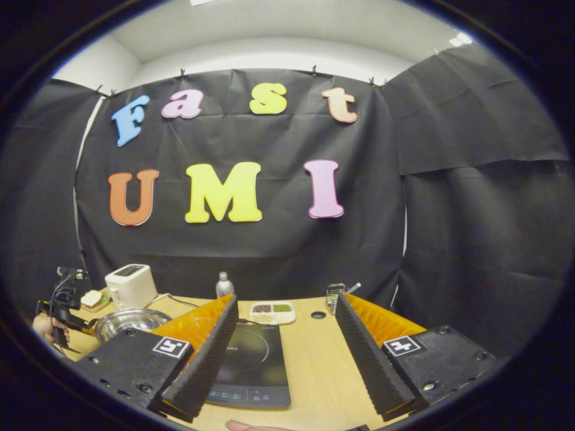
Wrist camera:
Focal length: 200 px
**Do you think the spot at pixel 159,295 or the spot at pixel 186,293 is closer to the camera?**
the spot at pixel 159,295

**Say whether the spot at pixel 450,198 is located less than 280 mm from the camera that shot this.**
no

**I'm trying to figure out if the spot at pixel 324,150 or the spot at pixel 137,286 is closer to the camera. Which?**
the spot at pixel 137,286

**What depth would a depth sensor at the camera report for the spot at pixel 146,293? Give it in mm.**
594 mm

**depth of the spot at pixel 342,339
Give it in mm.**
459 mm

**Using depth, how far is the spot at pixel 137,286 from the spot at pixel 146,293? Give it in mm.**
80 mm

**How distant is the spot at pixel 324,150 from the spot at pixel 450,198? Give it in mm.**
660 mm

